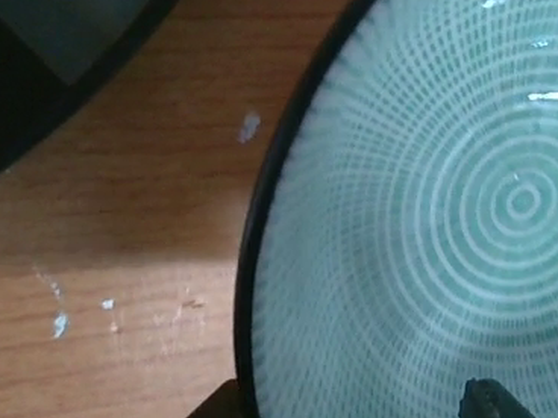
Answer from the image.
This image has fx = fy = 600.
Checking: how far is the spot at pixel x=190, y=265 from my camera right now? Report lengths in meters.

0.120 m.

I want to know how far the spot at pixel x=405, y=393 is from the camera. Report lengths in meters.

0.103 m.

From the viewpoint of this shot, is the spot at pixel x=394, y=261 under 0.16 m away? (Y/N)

Y.

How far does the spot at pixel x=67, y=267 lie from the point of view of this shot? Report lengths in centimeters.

11.8 cm.

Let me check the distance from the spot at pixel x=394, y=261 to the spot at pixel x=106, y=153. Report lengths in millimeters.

55 mm.

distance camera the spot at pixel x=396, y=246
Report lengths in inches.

4.2 in.

